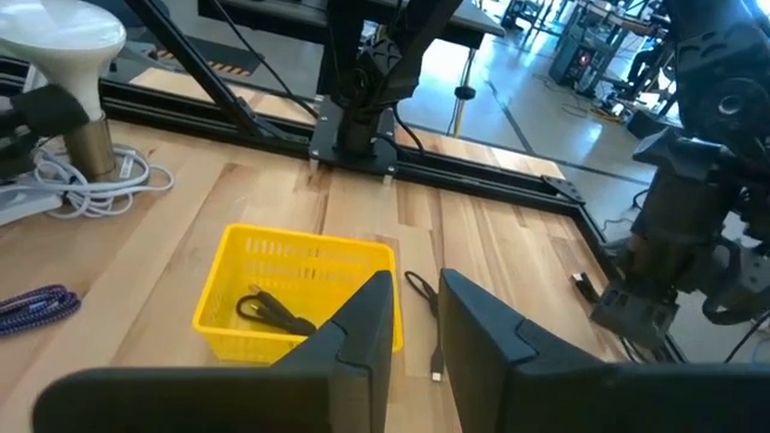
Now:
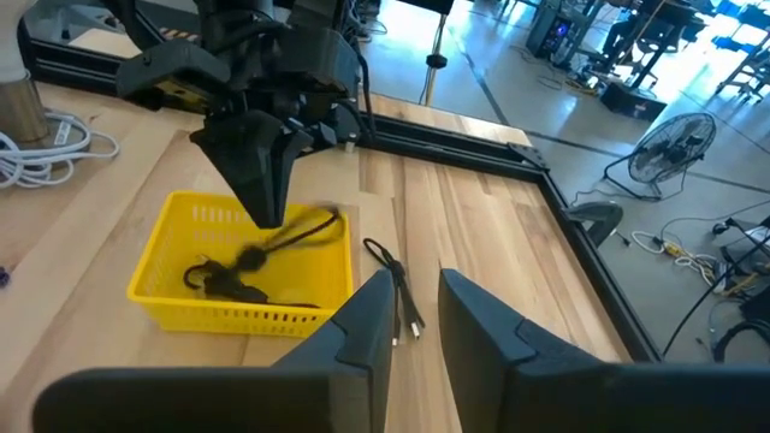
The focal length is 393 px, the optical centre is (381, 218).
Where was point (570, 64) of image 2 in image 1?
[595, 92]
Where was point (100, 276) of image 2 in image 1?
[160, 304]
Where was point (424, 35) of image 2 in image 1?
[447, 64]
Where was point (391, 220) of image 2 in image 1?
[430, 253]
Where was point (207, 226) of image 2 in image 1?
[259, 258]
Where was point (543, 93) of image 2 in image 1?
[567, 120]
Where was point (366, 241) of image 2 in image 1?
[407, 273]
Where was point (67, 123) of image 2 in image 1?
[130, 157]
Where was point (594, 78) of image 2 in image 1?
[620, 106]
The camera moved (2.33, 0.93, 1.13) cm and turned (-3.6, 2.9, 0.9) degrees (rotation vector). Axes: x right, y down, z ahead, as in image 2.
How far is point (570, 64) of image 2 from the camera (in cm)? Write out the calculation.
In image 1: (595, 92)
Lens distortion: small
With the camera's turn undone = (595, 92) rotated by (3.6, -2.9, -0.9) degrees = (572, 65)
Parallax in x = 572 − 570 = 2 px, too small to triangulate
Depth ≈ 452.9 cm
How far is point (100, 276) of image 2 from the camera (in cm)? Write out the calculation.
In image 1: (160, 304)
Lens distortion: small
With the camera's turn undone = (160, 304) rotated by (3.6, -2.9, -0.9) degrees = (137, 284)
Parallax in x = 137 − 100 = 37 px
Pixels from centre = 137 − 381 = -244 px
Depth = (focal length × move right − pixels from centre × move ahead) / parallax = (393 × 2.33 − (-244) × 1.13) / 37 = (915.69 − (-275.72)) / 37 = 1191.41 / 37 = 32.2 cm
